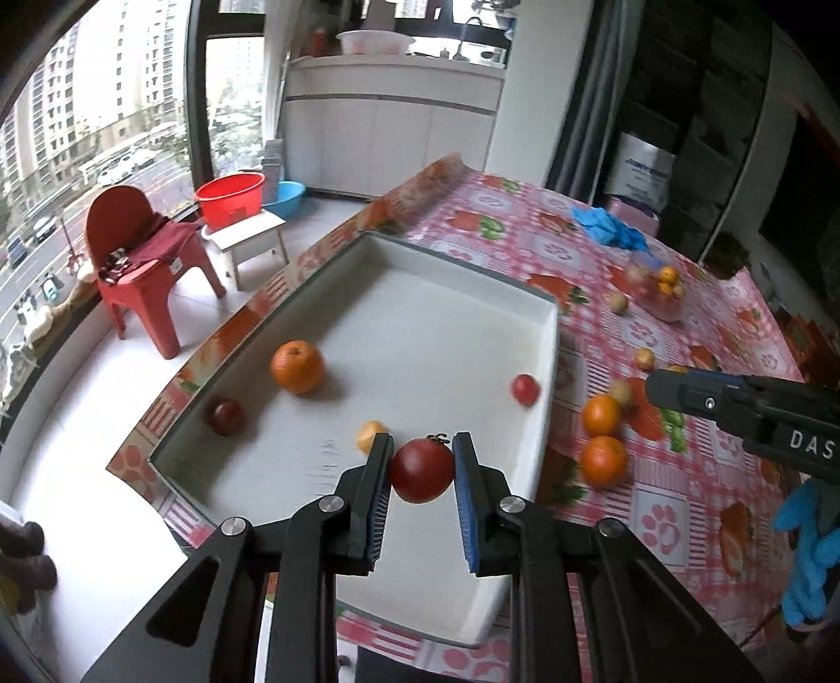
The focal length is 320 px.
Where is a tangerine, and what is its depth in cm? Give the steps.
Position in the image: (295, 363)
Endpoints: (286, 343), (309, 390)
Size in the image = sqrt((309 - 286)**2 + (390 - 343)**2) = 52 px
Physical size ~ 3.6 cm
Depth = focal length * physical size / size in the image = 320 * 3.6 / 52 = 22.2 cm
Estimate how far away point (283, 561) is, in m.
0.057
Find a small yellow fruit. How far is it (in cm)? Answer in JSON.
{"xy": [669, 276], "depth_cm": 37.3}
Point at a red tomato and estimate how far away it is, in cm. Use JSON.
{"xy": [424, 463], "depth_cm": 10.8}
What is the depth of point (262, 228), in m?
1.095
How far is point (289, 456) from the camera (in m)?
0.191
